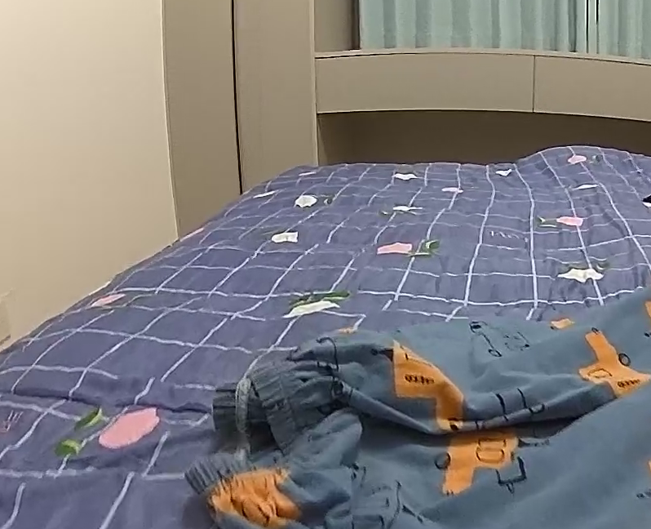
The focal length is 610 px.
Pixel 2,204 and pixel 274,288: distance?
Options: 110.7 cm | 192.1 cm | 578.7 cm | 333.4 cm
110.7 cm
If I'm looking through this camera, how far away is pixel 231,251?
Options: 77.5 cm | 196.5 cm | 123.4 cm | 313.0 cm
77.5 cm
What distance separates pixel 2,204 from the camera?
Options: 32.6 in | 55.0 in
55.0 in
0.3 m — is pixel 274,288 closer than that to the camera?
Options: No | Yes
No
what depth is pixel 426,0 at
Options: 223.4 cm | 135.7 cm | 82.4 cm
223.4 cm
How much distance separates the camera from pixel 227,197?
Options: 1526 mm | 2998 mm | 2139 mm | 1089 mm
2139 mm
